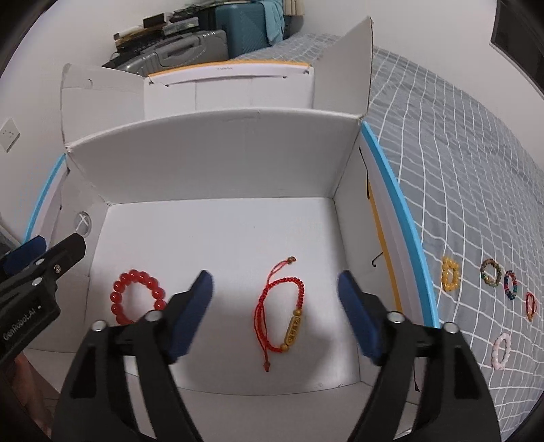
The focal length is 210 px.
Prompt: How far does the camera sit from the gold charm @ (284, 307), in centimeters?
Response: 19.4 centimeters

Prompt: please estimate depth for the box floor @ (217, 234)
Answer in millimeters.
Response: 232 millimeters

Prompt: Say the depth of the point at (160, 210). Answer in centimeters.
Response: 24.4 centimeters

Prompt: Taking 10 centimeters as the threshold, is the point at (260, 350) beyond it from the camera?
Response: yes

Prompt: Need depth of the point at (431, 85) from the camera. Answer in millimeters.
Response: 573 millimeters

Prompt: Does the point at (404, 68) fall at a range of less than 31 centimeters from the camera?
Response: no

